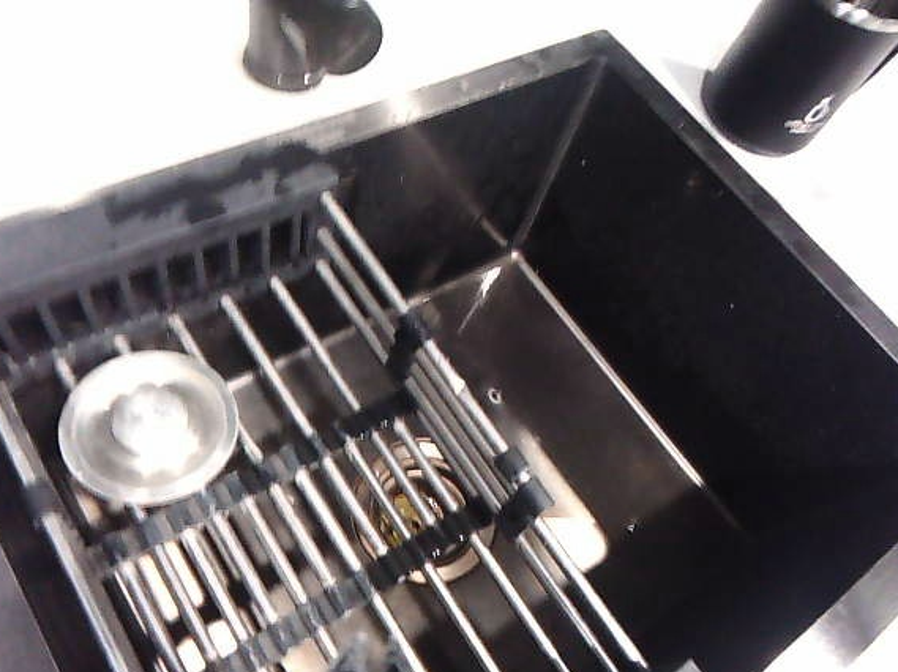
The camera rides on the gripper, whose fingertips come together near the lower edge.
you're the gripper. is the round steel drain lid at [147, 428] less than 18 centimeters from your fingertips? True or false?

False.

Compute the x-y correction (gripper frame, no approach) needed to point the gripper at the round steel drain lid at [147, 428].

14.5 centimeters left, 12.1 centimeters down.

